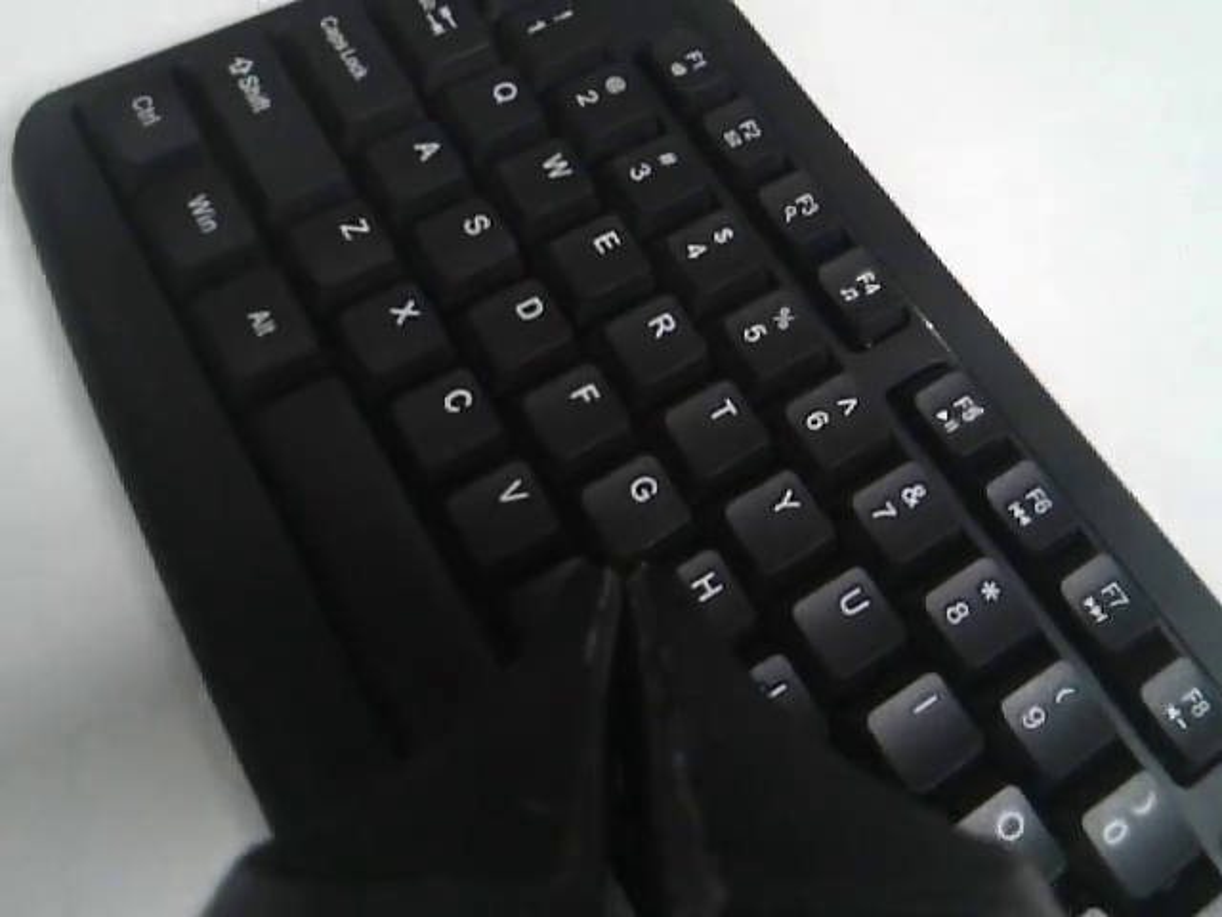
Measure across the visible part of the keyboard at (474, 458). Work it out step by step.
True span ≈ 16.5 cm
Edges: (115, 458), (1096, 458)
Apparent span = 1096 − 115 = 981 px
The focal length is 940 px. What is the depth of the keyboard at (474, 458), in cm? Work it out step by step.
Depth = focal length × true span / apparent span = 940 × 16.5 / 981 = 15.8 cm
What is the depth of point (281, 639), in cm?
14.3
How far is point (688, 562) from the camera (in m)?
0.148
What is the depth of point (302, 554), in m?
0.148
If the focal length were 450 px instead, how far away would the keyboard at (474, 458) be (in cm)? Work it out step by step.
Depth = focal length × true span / apparent span = 450 × 16.5 / 981 = 7.6 cm
